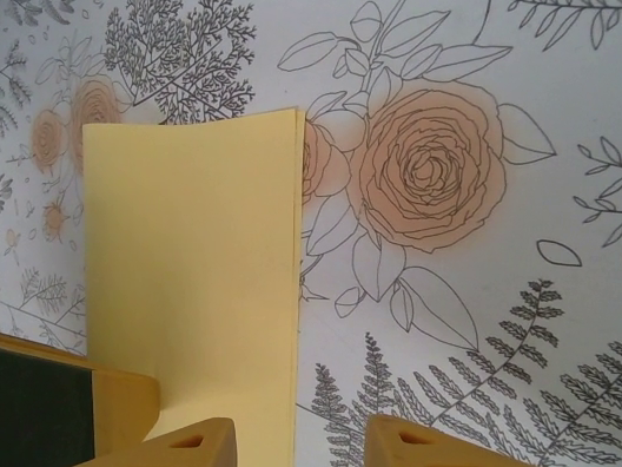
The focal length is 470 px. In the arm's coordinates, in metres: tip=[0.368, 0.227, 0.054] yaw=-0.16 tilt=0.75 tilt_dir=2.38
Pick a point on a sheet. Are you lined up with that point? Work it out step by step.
Sheet: pixel (465, 252)
Going straight down, the gripper lands at: (387, 392)
Offset right in the picture ~ 0.019 m
Offset up in the picture ~ 0.038 m
Picture right, in the arm's axes = (cos(yaw), sin(yaw)) = (cos(-0.16), sin(-0.16)) = (0.987, -0.159)
Picture up, in the arm's axes = (-sin(yaw), cos(yaw)) = (0.159, 0.987)
Move = offset right * picture right + offset up * picture up = 0.019 * (0.987, -0.159) + 0.038 * (0.159, 0.987) = (0.025, 0.034) m
New position = tip + move = (0.368, 0.227) + (0.025, 0.034) = (0.393, 0.261) m
Length of the move = sqrt(0.025**2 + 0.034**2) = 0.042 m
Lined up (within 0.02 m)? 0.042 >= 0.02, so no
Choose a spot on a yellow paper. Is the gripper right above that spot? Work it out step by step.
Yellow paper: pixel (193, 205)
Going straight down, the gripper lands at: (387, 392)
Offset right in the picture ~ -0.072 m
Offset up in the picture ~ 0.053 m
Picture right, in the arm's axes = (cos(yaw), sin(yaw)) = (cos(-0.16), sin(-0.16)) = (0.987, -0.159)
Picture up, in the arm's axes = (-sin(yaw), cos(yaw)) = (0.159, 0.987)
Move = offset right * picture right + offset up * picture up = -0.072 * (0.987, -0.159) + 0.053 * (0.159, 0.987) = (-0.063, 0.064) m
New position = tip + move = (0.368, 0.227) + (-0.063, 0.064) = (0.305, 0.291) m
Length of the move = sqrt((-0.063)**2 + 0.064**2) = 0.090 m
Lined up (within 0.02 m)? 0.090 >= 0.02, so no
